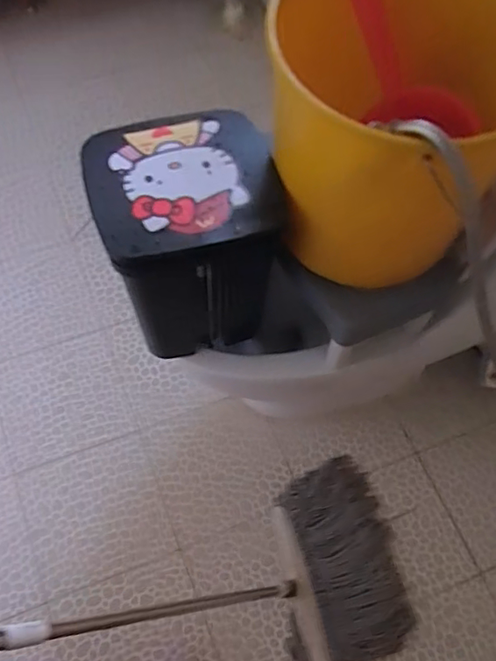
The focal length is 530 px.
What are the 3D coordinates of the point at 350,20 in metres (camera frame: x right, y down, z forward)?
(0.132, -0.387, 0.742)

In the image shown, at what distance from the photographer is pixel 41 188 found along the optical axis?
168.0 centimetres

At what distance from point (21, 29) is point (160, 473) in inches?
66.05

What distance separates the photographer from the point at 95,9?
1.986 m

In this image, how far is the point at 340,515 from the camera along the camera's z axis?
115.5 centimetres

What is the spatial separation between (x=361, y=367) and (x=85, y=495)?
2.328ft

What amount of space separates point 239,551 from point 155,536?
0.642 ft

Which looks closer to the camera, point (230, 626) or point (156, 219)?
point (156, 219)

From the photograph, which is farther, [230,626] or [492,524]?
[492,524]

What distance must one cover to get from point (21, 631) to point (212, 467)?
0.684 meters

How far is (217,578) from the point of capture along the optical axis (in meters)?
1.110

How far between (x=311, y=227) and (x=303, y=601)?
79.9cm

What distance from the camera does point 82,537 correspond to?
1.149 meters

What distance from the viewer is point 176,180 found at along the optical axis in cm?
71.8

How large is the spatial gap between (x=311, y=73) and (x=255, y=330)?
1.266 feet

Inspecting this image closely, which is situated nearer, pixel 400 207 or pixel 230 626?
pixel 400 207

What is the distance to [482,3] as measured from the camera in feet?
2.274

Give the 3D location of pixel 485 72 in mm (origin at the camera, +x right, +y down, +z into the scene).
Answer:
(302, -320, 727)

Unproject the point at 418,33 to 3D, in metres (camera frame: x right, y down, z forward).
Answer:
(0.215, -0.366, 0.731)

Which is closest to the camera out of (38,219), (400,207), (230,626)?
(400,207)

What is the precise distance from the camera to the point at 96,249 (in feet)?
5.062

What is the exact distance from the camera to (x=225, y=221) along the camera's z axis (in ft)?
2.208

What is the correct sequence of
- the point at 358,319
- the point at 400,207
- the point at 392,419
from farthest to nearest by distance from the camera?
the point at 392,419
the point at 358,319
the point at 400,207
